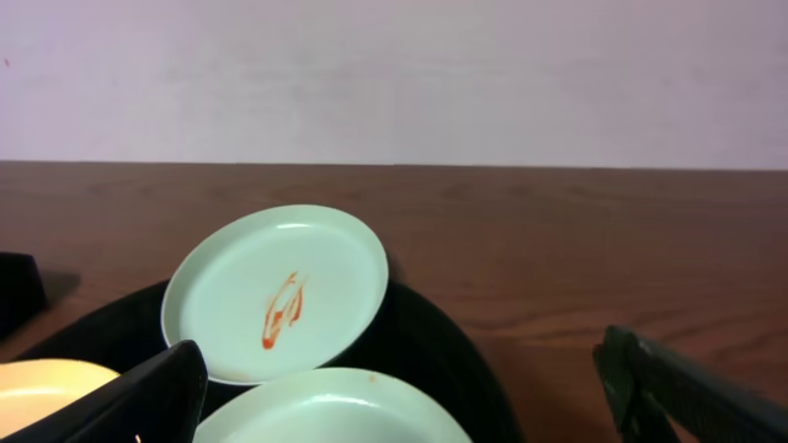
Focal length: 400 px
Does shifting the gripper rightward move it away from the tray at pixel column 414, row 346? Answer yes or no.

No

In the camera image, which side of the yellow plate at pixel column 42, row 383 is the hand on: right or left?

Right

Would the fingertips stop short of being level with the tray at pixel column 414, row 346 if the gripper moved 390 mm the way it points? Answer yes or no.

No

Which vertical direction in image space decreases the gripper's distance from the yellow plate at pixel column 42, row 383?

Down

